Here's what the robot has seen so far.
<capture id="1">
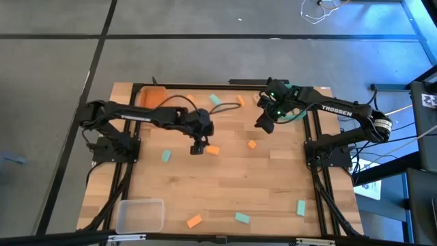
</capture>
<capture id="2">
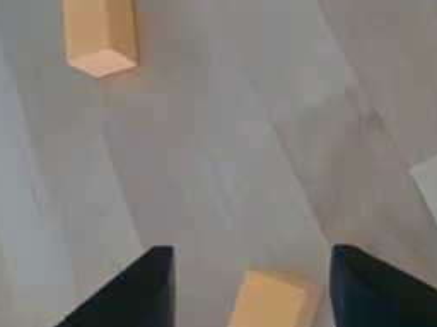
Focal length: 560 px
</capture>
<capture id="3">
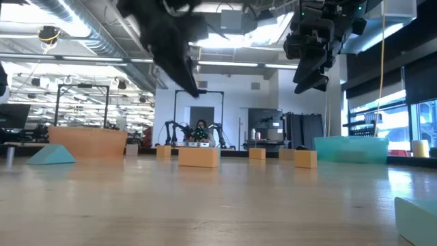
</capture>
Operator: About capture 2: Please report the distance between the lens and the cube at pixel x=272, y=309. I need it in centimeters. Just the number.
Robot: 23.9
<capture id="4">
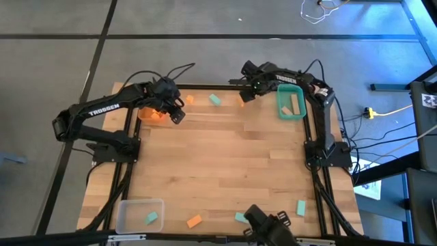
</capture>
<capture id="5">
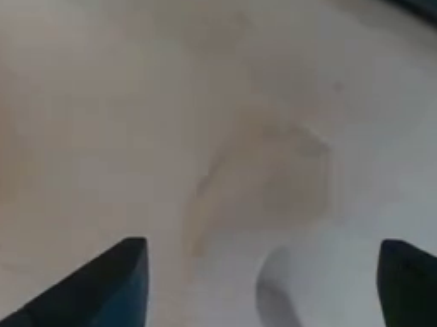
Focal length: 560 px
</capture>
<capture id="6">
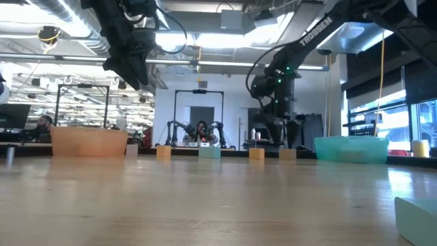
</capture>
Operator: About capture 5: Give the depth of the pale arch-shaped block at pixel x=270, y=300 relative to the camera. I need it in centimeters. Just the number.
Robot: 14.8
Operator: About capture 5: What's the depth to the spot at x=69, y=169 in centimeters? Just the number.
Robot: 13.6
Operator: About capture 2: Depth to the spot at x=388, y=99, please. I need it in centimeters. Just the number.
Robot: 26.3
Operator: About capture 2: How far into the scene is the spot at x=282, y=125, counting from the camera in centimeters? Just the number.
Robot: 28.2
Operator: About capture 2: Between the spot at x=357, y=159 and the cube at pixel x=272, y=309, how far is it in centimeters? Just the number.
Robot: 8.2
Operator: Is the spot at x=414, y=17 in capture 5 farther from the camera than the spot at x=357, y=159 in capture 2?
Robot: Nope
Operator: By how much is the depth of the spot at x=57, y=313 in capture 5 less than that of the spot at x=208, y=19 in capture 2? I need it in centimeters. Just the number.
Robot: 23.6
